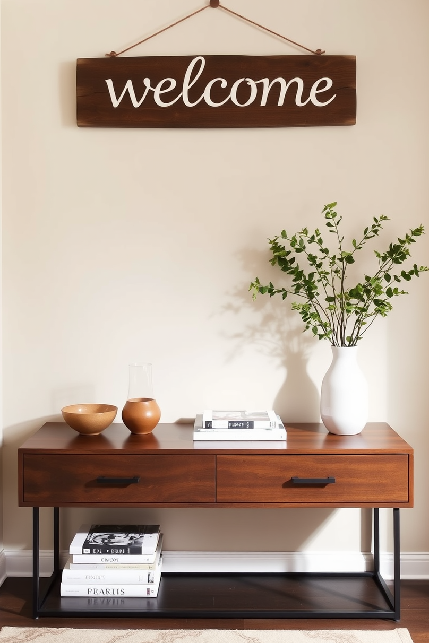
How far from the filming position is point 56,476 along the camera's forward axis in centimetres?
240

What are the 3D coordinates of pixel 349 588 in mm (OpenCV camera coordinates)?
(554, 1097, 2682)

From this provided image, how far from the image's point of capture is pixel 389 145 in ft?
9.01

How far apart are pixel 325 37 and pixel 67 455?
200 cm

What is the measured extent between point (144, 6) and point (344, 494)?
2.14m

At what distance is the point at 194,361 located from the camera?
9.16 ft

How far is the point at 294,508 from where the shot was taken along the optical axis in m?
2.77

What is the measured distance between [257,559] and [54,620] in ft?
2.86

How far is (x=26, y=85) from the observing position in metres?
2.74

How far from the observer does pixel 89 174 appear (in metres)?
2.76

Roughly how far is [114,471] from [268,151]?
4.78ft

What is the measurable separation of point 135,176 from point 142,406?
98 centimetres

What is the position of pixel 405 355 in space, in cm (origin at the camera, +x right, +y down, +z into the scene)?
(82, 14, 279)

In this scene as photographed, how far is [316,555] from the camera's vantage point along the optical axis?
111 inches

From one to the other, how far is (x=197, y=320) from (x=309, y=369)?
527 mm

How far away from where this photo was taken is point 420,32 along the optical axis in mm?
2719

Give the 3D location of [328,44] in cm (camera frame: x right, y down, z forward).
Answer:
(48, -117, 273)

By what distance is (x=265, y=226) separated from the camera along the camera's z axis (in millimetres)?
2765
